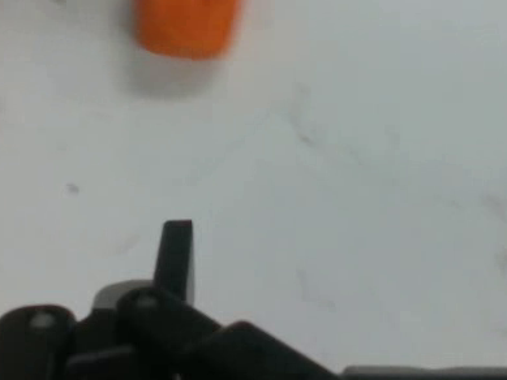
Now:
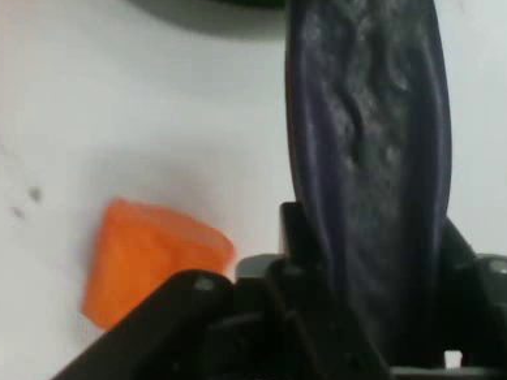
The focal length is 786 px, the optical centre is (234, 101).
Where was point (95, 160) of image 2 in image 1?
out of view
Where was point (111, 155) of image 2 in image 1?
out of view
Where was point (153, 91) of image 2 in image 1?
out of view
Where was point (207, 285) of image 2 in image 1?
on the gripper
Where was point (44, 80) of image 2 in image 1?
out of view
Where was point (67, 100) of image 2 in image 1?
out of view
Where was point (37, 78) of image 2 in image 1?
out of view
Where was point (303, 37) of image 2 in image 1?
out of view
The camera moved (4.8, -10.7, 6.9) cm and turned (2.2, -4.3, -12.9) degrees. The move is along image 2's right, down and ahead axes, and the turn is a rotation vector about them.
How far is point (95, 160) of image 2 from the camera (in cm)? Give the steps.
In image 1: out of view, so can't triangulate
Depth ~ 36.3 cm
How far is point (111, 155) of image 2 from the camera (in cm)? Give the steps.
In image 1: out of view, so can't triangulate
Depth ~ 36.3 cm
